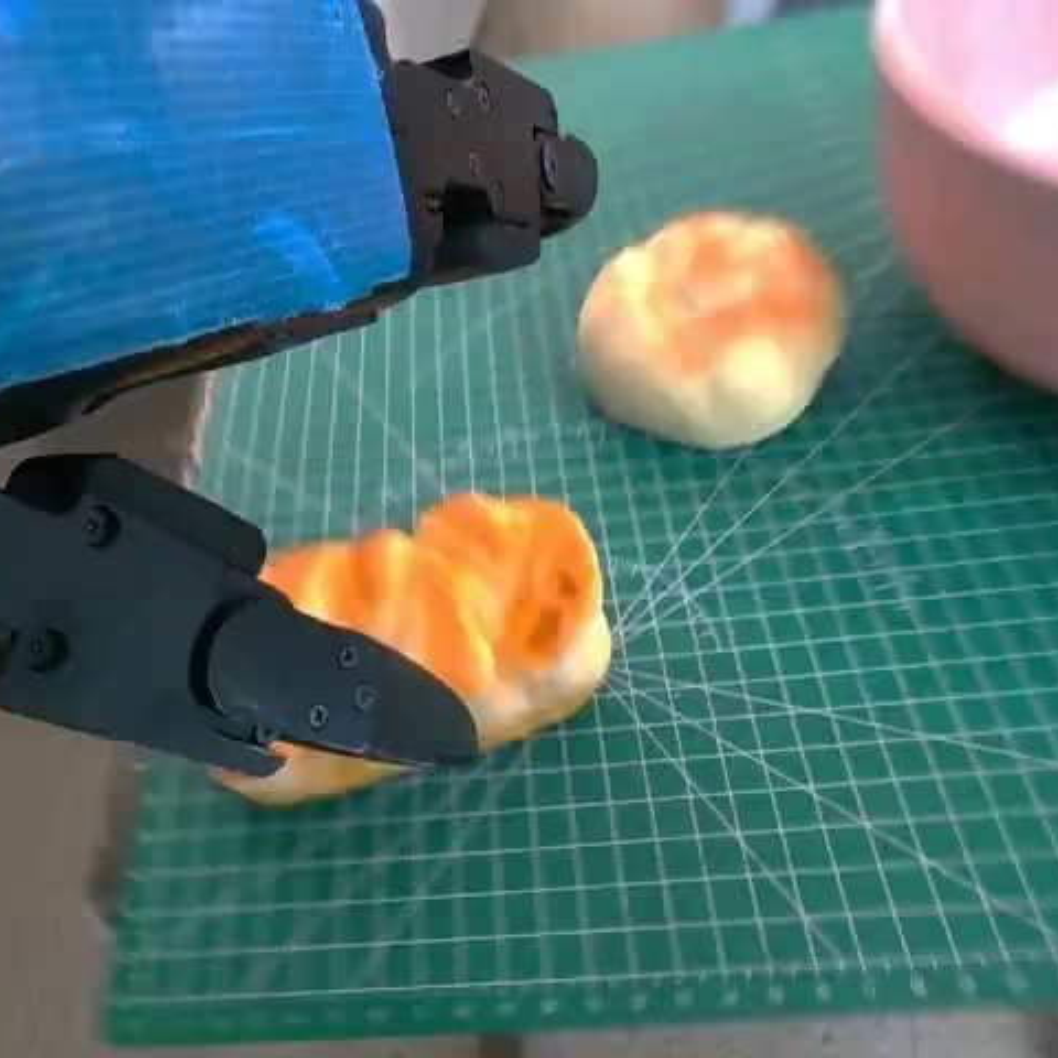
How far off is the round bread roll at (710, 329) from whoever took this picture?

249 mm

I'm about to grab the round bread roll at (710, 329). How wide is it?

75 mm

